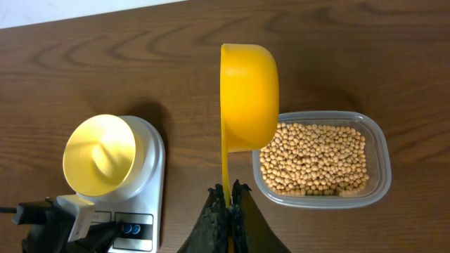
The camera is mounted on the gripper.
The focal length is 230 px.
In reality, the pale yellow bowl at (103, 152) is 121 millimeters wide.
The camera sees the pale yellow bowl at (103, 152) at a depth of 374 millimeters.
